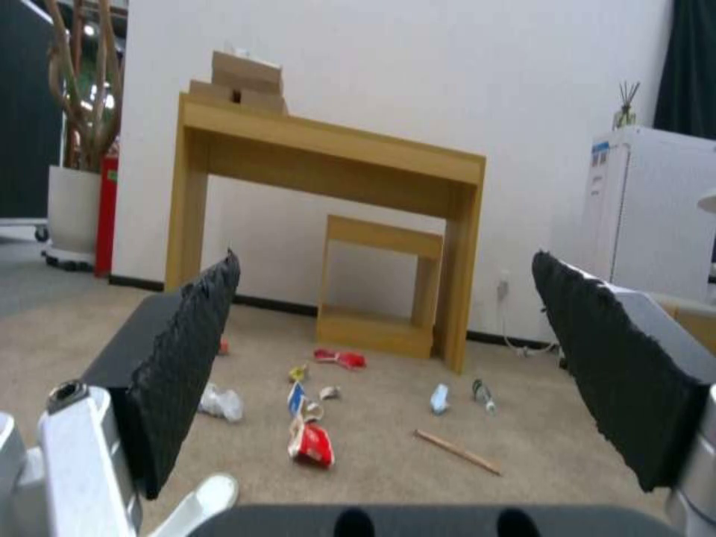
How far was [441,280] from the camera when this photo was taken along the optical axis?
6.405 feet

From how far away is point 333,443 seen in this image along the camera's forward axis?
0.970 metres

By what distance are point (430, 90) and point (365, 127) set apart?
17.21 inches

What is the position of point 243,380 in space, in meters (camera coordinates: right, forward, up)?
(-0.394, 1.224, -0.293)

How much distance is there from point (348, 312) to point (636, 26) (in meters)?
2.308

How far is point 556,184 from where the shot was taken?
231.3cm

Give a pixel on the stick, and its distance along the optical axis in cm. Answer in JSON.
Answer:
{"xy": [456, 451], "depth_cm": 101.7}

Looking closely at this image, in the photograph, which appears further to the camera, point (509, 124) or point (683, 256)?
point (509, 124)

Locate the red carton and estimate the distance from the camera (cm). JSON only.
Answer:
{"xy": [312, 444], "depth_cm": 86.9}

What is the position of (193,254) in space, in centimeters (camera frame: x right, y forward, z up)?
(-81.2, 176.3, 3.8)

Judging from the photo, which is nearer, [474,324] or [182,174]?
[182,174]

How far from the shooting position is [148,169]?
2.066 m

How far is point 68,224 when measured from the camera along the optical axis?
7.141 feet

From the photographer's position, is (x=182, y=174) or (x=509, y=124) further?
(x=509, y=124)

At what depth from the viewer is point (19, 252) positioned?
2438mm

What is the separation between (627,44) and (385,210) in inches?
69.53

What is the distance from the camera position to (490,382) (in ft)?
5.364

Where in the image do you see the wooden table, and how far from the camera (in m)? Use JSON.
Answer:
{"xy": [328, 149], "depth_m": 1.573}

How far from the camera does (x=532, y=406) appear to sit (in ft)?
4.780

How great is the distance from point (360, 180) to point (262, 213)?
65.2cm
